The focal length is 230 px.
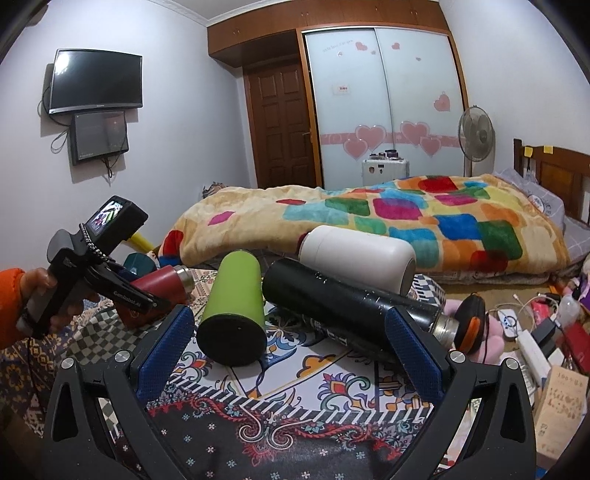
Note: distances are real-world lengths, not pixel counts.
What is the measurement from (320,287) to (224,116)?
2651 mm

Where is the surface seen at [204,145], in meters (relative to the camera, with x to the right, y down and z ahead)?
(-0.818, -0.962, 1.958)

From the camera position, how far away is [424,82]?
1.408m

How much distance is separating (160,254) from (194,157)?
1.408 meters

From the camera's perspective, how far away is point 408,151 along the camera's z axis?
5.745ft

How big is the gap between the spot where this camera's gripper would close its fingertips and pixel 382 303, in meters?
0.087

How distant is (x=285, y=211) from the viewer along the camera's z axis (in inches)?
25.54

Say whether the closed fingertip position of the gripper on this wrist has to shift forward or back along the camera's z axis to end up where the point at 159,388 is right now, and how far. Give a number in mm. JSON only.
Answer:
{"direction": "back", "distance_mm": 61}

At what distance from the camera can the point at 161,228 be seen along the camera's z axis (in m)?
1.518

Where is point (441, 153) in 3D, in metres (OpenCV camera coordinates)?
(1.414, -0.839, 1.639)

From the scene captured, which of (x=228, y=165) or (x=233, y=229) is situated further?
(x=228, y=165)

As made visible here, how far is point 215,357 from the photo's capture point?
191mm

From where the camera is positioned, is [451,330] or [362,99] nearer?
[451,330]

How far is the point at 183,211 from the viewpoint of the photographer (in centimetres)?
174.2

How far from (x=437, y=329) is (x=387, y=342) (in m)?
0.041

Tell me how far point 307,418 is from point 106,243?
0.239 m

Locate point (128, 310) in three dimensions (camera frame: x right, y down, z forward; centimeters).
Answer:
(-20.9, 8.6, 23.7)

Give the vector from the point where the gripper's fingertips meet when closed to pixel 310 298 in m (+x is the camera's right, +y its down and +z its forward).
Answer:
(0.020, 0.015, 0.083)

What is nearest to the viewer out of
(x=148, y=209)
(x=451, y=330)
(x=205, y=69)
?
(x=451, y=330)

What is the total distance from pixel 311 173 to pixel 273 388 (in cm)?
275.3

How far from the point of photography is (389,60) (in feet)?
4.649

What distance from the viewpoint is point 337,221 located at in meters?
0.594

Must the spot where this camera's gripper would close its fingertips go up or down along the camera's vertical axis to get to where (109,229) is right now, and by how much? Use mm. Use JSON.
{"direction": "up", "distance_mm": 52}

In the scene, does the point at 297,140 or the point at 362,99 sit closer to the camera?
the point at 362,99

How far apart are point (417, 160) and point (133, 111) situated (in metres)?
2.354

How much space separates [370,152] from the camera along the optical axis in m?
1.881

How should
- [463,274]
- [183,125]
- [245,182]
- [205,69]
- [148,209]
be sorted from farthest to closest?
[245,182], [205,69], [183,125], [148,209], [463,274]
